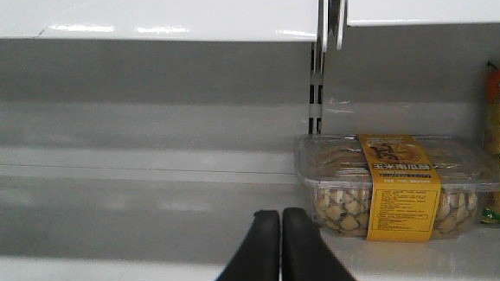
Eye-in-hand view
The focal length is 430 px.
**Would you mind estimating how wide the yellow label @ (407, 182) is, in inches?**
around 2.7 in

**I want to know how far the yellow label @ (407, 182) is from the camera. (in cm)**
around 45.6 cm

